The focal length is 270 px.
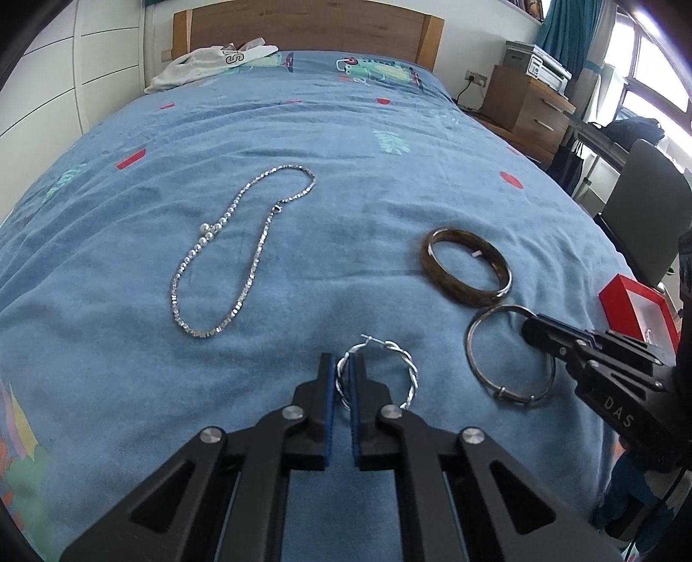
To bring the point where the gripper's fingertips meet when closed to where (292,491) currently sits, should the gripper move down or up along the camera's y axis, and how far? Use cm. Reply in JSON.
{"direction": "down", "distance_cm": 5.0}

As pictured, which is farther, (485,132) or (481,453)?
(485,132)

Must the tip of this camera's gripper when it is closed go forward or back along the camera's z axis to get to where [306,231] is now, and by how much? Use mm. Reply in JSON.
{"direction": "forward", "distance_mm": 42}

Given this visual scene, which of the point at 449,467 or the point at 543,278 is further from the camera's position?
the point at 543,278

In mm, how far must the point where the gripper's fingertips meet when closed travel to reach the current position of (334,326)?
18

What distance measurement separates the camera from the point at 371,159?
261 millimetres

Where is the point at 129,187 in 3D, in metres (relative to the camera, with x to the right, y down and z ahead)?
(-0.210, -0.102, 0.184)

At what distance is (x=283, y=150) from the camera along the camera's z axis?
0.243 m

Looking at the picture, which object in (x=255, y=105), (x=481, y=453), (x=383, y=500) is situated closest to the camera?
(x=481, y=453)

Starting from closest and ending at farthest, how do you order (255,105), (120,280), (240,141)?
(120,280), (240,141), (255,105)

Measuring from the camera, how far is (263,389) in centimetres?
11.2

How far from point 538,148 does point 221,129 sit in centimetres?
184.4

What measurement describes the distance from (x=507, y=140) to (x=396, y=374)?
67.89 inches

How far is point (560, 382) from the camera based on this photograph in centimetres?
12.7

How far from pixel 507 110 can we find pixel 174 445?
6.289 feet

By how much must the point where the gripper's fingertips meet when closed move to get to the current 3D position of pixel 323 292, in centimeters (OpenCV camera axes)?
(-1.0, -3.4, 1.4)

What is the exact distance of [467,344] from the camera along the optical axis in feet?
0.448

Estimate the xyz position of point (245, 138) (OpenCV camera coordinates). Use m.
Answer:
(-0.116, -0.183, 0.265)

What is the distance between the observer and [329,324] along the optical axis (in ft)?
0.440

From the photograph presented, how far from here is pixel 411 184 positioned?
0.236 metres

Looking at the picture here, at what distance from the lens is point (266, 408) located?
0.107 metres

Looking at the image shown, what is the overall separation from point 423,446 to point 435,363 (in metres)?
0.073

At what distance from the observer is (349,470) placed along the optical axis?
0.095m

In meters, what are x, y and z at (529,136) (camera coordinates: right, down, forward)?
(1.165, -0.963, 1.138)

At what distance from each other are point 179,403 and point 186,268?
8.1 cm

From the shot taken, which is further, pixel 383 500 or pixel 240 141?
pixel 240 141

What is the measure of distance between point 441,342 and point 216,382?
11.7 cm
